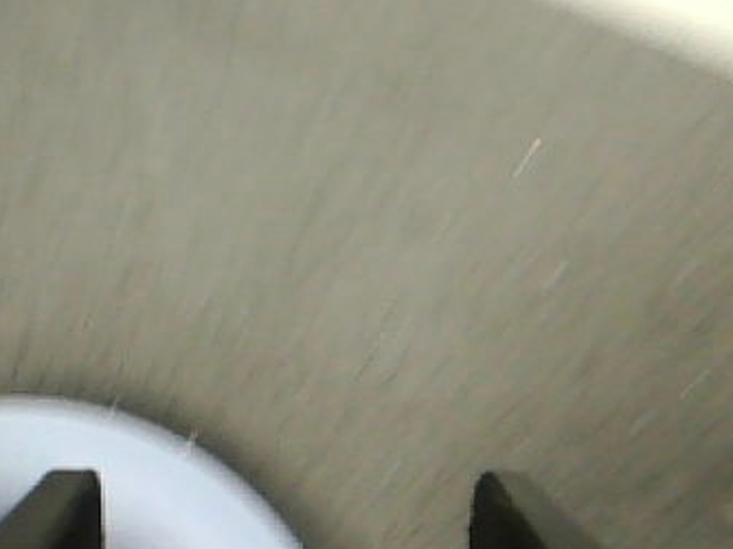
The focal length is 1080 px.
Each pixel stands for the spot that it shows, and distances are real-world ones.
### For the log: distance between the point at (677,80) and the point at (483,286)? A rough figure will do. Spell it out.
Fourteen centimetres

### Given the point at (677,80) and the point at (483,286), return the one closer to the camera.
The point at (483,286)

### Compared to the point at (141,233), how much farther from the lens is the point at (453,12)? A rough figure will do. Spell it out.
Eight centimetres

